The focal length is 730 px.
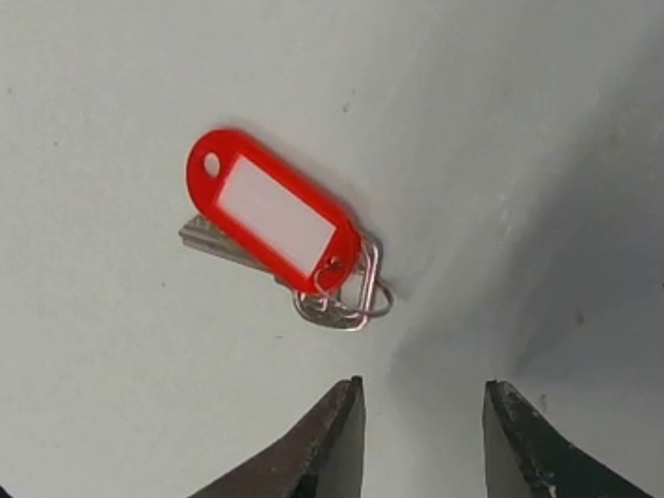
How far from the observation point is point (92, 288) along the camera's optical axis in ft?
0.665

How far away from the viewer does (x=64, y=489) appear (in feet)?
0.734

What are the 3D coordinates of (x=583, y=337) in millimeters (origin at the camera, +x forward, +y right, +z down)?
(142, 51, 18)

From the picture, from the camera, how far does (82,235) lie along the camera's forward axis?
0.201 m

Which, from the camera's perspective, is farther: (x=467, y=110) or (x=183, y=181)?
(x=183, y=181)

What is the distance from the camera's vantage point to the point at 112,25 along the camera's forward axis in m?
0.184

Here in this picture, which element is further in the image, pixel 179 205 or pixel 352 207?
pixel 179 205

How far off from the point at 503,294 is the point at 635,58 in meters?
0.052

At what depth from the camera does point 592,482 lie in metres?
0.086

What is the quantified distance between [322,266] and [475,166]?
0.134 ft

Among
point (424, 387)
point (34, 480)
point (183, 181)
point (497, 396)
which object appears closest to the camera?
point (497, 396)

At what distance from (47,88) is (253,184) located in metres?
0.065

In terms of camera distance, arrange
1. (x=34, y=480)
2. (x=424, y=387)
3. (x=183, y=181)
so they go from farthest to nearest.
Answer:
(x=34, y=480)
(x=183, y=181)
(x=424, y=387)

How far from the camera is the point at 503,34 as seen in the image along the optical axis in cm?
14.1

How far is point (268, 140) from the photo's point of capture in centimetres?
16.9

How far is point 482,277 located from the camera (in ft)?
0.493

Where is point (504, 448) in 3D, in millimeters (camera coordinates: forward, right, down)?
(106, 26, 30)

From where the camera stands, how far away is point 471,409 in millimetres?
156

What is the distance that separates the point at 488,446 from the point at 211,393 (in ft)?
0.268

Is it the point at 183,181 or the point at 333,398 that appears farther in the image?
the point at 183,181

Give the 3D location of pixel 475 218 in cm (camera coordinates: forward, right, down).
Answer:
(14.9, 3.0, -0.6)

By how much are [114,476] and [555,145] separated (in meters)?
0.154

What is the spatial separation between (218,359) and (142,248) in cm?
3.4
